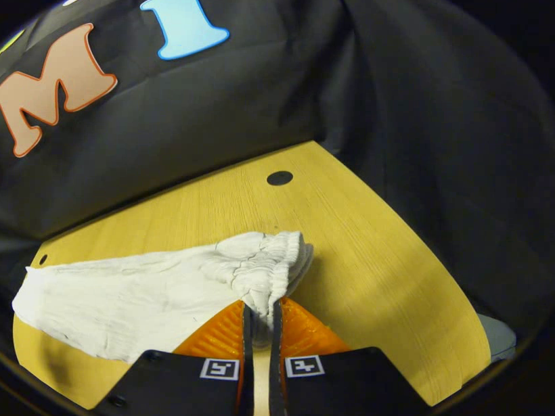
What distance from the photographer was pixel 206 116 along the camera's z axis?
1.263ft

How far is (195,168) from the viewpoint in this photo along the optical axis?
46.2 cm

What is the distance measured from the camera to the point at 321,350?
0.075 metres

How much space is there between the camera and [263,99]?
0.395m

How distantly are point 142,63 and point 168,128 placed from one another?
0.570 feet

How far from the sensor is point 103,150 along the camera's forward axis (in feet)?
1.121

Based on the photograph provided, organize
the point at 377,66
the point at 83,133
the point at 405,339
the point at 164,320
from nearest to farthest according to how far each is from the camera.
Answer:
the point at 405,339 < the point at 164,320 < the point at 83,133 < the point at 377,66

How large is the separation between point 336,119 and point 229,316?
51.7cm

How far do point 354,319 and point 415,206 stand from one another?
0.517 m

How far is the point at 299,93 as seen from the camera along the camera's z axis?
40.6 centimetres

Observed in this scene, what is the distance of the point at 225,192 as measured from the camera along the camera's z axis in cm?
42.6

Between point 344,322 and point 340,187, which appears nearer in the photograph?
point 344,322

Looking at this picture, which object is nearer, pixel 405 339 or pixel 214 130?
pixel 405 339

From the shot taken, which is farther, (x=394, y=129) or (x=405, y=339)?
(x=394, y=129)

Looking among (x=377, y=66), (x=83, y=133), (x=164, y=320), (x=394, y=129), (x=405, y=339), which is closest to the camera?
(x=405, y=339)

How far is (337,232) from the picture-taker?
0.979 feet

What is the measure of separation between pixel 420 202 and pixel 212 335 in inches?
25.58

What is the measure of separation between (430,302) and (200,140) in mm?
507

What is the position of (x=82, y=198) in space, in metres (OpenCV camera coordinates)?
(-0.497, -0.029, 0.388)

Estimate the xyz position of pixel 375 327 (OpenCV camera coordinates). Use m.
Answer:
(0.110, 0.144, 0.183)

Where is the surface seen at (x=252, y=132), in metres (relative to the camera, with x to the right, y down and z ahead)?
(-0.053, -0.188, 0.444)

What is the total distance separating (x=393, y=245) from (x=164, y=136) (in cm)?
46.8

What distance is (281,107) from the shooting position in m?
0.420
